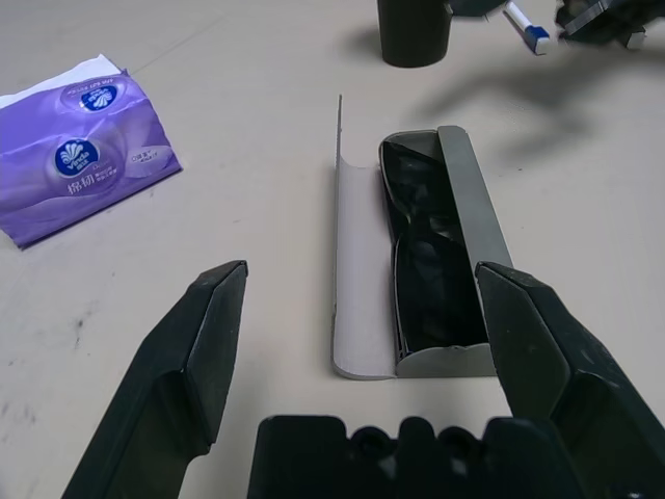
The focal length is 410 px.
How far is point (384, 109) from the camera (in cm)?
32.5
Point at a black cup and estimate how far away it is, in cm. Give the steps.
Location: (414, 26)
Edges: (380, 33), (449, 33)
Apparent size = 449 - 380 = 69 px
Actual size ≈ 5.9 cm
Depth = focal length × actual size / apparent size = 410 × 5.9 / 69 = 35.1 cm
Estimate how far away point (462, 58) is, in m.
0.366
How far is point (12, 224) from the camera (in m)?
0.254
